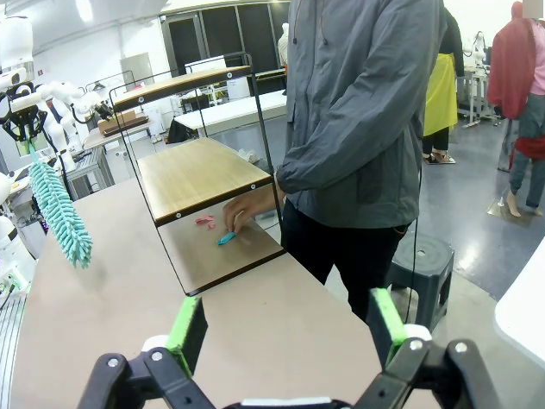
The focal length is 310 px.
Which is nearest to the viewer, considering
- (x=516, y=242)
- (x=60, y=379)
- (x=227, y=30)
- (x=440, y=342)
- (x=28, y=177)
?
(x=60, y=379)

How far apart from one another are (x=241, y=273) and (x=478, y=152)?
3.069 metres

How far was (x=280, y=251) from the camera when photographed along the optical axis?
0.587 meters

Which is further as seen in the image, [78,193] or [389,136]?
[78,193]

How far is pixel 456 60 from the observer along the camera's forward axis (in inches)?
83.68

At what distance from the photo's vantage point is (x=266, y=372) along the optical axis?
367 mm

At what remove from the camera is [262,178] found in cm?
50.8

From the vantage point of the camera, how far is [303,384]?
13.47 inches

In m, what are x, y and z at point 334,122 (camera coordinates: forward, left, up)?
(0.468, -0.096, 0.128)

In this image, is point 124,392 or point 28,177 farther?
point 28,177

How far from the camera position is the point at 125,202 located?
946 millimetres

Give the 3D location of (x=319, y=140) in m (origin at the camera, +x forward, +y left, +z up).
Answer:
(0.485, -0.075, 0.103)

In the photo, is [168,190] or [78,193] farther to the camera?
[78,193]

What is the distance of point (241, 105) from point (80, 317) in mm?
1936

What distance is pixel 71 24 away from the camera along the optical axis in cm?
384.7

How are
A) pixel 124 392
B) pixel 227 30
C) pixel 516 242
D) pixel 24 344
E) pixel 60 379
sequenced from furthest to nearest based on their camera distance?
pixel 227 30 > pixel 516 242 > pixel 24 344 > pixel 60 379 > pixel 124 392

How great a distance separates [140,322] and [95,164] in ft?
6.680

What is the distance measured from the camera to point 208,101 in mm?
5581

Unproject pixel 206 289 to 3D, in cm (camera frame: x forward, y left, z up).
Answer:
(53.2, 11.8, -15.1)

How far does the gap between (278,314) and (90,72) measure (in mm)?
6252

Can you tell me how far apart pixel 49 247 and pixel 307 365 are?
0.840 metres

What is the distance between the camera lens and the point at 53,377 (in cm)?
36.9

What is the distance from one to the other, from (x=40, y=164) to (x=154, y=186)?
12.61 inches
